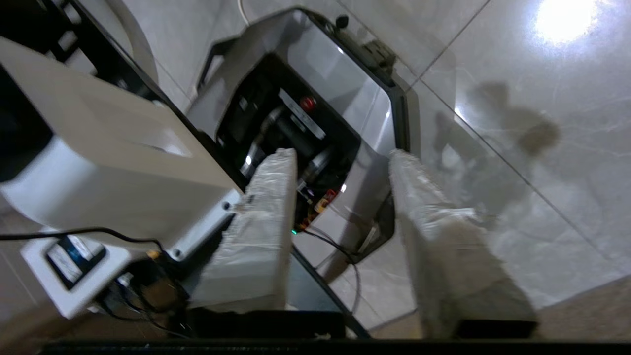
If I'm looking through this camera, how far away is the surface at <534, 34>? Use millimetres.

approx. 584 millimetres

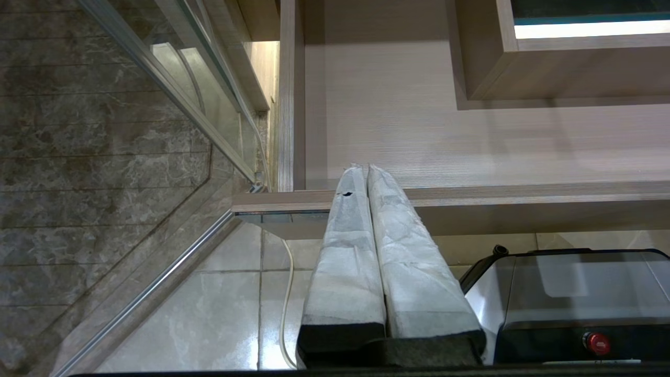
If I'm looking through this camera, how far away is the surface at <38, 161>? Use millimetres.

approx. 802 millimetres

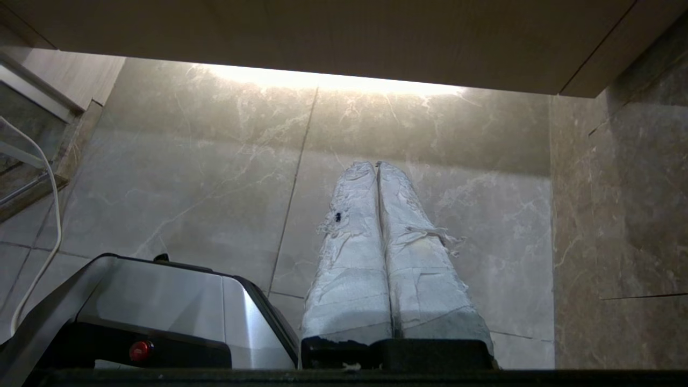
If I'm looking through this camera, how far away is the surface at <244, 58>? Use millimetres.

approx. 656 millimetres

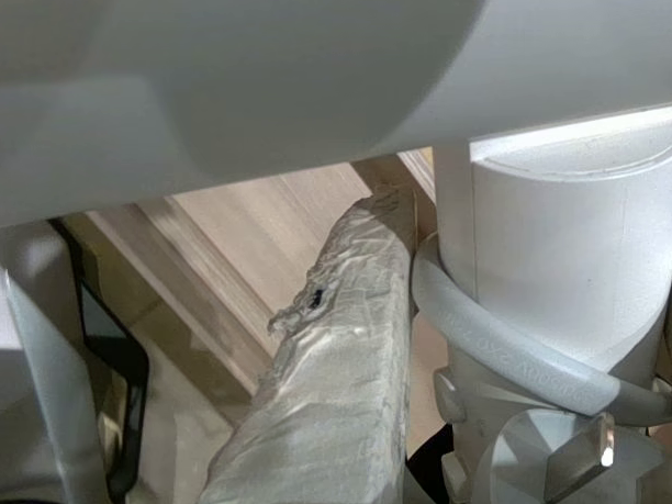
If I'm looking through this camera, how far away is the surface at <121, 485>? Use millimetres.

approx. 715 millimetres

